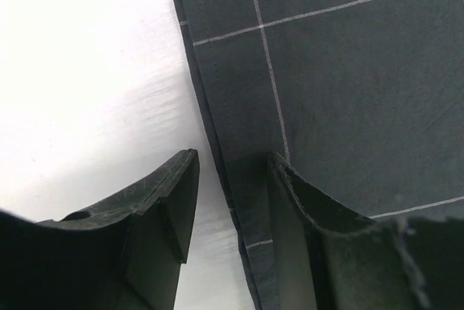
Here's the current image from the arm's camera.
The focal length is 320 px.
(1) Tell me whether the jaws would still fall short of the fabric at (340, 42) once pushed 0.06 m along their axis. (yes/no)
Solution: no
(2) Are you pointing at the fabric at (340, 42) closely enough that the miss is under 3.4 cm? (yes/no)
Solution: no
